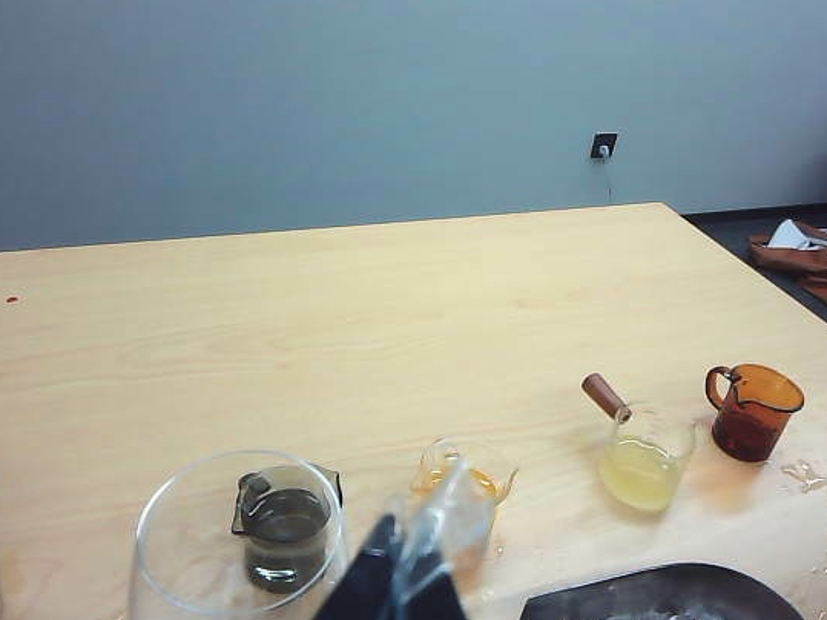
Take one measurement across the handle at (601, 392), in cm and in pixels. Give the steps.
Actual span ≈ 4.9 cm
Edges: (586, 377), (628, 419)
Span in pixels = √((628 - 586)² + (419 - 377)²) = 59 px
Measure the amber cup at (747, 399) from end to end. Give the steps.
Actual span ≈ 7.7 cm
Edges: (718, 444), (769, 368)
Span in pixels = √((769 - 718)² + (444 - 368)²) = 92 px
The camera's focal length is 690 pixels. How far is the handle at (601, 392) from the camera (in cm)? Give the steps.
Distance from the camera = focal length · actual span / span in pixels = 690 · 4.9 / 59 = 57.3 cm
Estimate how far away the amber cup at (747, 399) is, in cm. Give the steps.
Distance from the camera = focal length · actual span / span in pixels = 690 · 7.7 / 92 = 57.8 cm
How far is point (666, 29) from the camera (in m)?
2.29
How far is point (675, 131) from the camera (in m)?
2.56
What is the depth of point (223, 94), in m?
1.75
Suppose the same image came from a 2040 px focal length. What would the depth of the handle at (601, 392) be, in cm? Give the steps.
Distance from the camera = focal length · actual span / span in pixels = 2040 · 4.9 / 59 = 169.4 cm
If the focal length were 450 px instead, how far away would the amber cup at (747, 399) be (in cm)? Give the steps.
Distance from the camera = focal length · actual span / span in pixels = 450 · 7.7 / 92 = 37.7 cm
